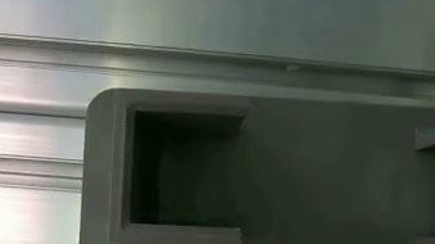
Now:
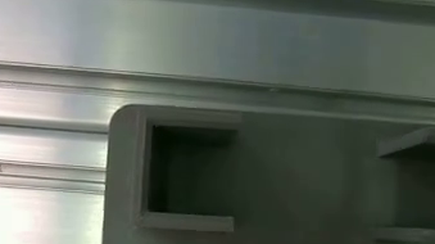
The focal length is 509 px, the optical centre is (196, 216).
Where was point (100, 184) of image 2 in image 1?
[81, 182]
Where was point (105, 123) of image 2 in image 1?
[85, 109]
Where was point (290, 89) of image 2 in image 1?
[312, 66]
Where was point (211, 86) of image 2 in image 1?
[215, 62]
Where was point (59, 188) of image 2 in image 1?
[34, 185]
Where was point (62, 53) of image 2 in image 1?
[33, 21]
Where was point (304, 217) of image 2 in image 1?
[329, 222]
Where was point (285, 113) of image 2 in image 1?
[305, 95]
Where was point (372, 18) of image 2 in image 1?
out of view
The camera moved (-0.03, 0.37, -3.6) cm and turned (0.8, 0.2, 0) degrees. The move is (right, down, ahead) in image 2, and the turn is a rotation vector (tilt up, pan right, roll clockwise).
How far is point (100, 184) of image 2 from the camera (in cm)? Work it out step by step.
Match in image 1: (81, 182)
Lens distortion: small
With the camera's turn undone = (81, 182) rotated by (-0.8, -0.2, 0) degrees = (79, 189)
Shift in x = 79 - 100 = -21 px
Pixels from centre = 79 - 196 = -117 px
Depth = (focal length × move right - pixels from centre × move ahead) / shift = (509 × (-0.03) - (-117) × (-3.6)) / (-21) = (-15.27 - 421.2) / (-21) = -436.47 / (-21) = 20.8 cm
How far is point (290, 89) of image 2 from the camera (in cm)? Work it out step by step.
Match in image 1: (312, 66)
Lens distortion: small
With the camera's turn undone = (312, 66) rotated by (-0.8, -0.2, 0) degrees = (310, 74)
Shift in x = 310 - 290 = 20 px
Pixels from centre = 310 - 196 = 114 px
Depth = (focal length × move right - pixels from centre × move ahead) / shift = (509 × (-0.03) - 114 × (-3.6)) / 20 = (-15.27 - (-410.4)) / 20 = 395.13 / 20 = 19.8 cm
